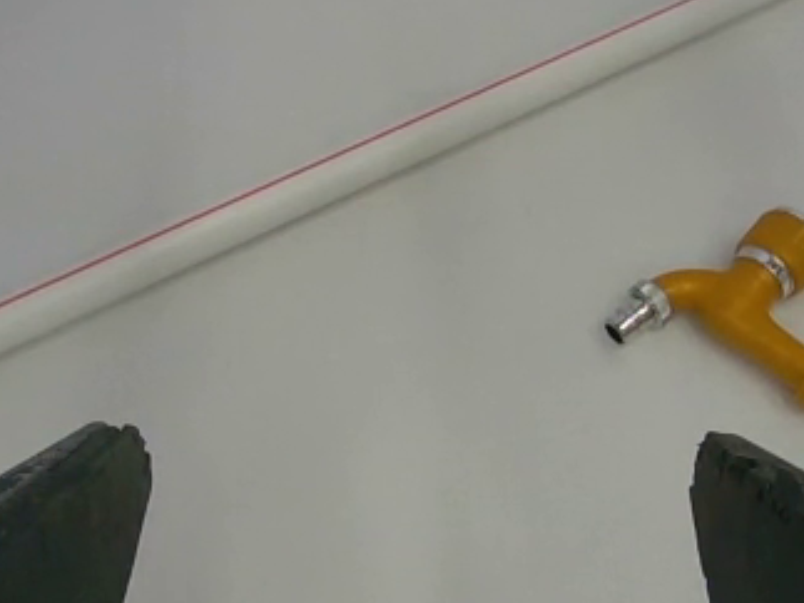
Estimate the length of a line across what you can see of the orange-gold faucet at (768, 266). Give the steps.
Physical span ≈ 7.1 cm
Edges: (738, 349), (789, 211)
Apparent span = √((789 - 738)² + (349 - 211)²) = 147 px
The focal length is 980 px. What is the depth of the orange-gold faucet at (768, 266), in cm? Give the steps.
Depth = focal length · physical span / apparent span = 980 · 7.1 / 147 = 47.3 cm
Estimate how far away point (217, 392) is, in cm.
45.6
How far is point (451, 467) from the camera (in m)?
0.430
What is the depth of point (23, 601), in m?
0.105
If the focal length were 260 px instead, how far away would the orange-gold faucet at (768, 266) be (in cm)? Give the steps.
Depth = focal length · physical span / apparent span = 260 · 7.1 / 147 = 12.6 cm
